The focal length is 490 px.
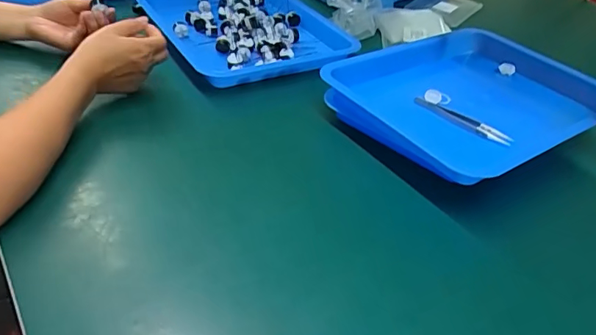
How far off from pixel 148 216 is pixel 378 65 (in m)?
0.359

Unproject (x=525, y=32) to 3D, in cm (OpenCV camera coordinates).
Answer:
(55.6, -32.9, 117.9)

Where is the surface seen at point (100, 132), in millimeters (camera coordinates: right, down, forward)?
(-226, -40, 567)

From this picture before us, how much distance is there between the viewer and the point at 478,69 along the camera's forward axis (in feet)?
2.424

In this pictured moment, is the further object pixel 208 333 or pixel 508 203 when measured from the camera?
pixel 508 203

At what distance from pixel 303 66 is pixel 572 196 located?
1.254 ft

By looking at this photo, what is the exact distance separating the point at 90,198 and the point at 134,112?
158mm

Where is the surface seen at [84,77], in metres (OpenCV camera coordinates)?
(-0.236, -0.100, 0.546)

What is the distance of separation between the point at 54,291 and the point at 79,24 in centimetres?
40.8

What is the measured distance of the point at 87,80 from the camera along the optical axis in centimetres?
55.4

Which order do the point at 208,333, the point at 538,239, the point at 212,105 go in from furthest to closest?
the point at 212,105
the point at 538,239
the point at 208,333

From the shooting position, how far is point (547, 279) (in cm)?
46.7

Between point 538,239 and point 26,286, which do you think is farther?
point 538,239

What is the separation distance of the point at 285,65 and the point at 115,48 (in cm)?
23.1

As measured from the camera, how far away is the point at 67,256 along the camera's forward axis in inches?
16.98

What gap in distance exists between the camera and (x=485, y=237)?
0.496m

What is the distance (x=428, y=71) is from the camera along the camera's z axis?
703mm

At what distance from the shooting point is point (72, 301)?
15.69 inches

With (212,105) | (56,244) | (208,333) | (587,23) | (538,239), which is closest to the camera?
(208,333)

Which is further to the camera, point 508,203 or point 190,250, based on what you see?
point 508,203

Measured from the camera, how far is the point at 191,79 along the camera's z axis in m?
0.650

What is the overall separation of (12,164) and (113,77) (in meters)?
0.173

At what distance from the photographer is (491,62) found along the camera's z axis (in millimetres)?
734
